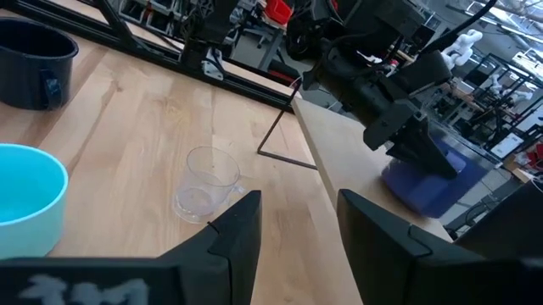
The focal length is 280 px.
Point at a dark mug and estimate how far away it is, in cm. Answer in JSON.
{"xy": [40, 83], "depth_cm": 35.9}
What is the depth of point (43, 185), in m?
0.258
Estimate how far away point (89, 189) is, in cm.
34.0
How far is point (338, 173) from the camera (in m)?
0.369
